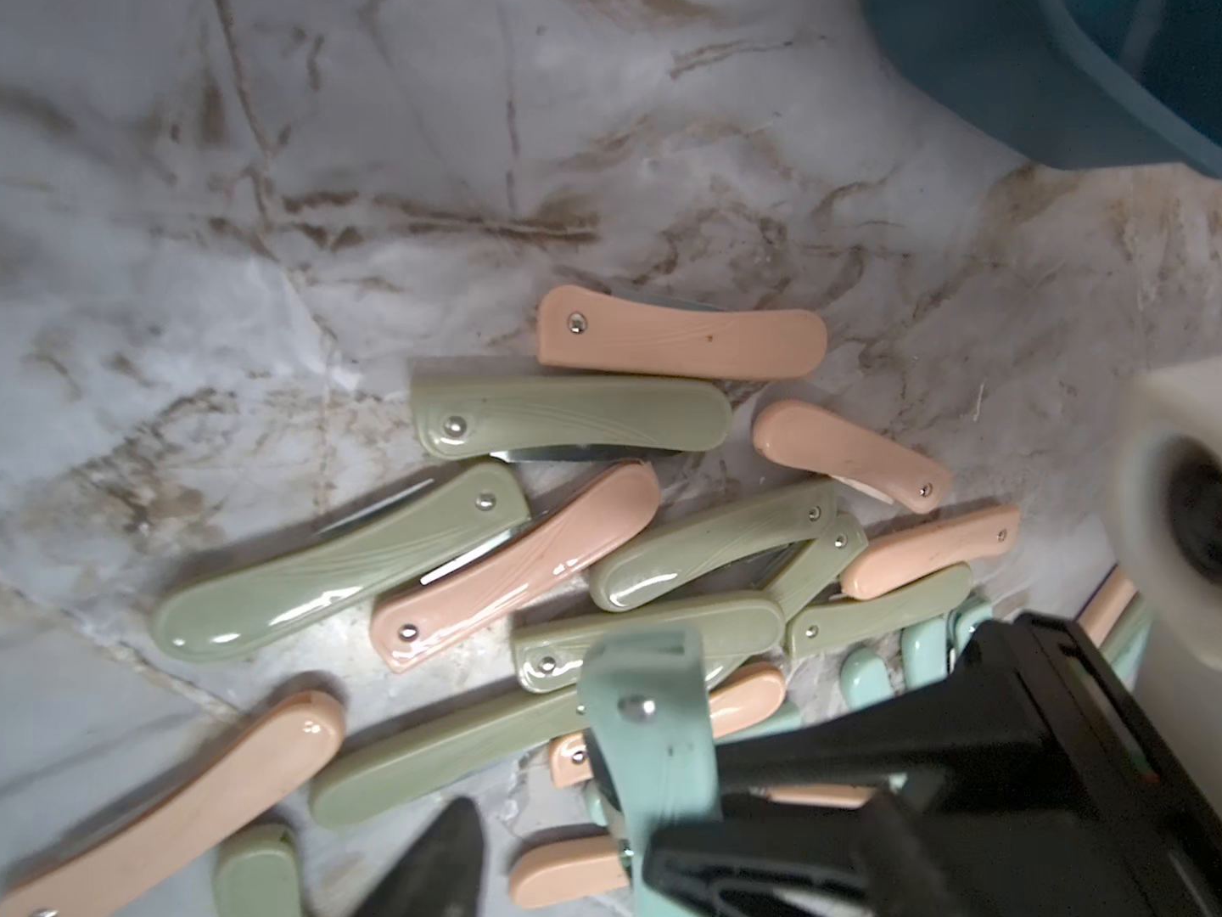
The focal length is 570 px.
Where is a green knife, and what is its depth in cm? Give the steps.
Location: (778, 517)
Edges: (590, 588), (835, 495)
Apparent span = sqrt((835 - 590)^2 + (588 - 495)^2) = 262 px
Real span ≈ 9.8 cm
Depth = focal length * real span / apparent span = 570 * 9.8 / 262 = 21.3 cm
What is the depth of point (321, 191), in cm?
13.9
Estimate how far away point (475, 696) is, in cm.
19.6
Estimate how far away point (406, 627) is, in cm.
17.1
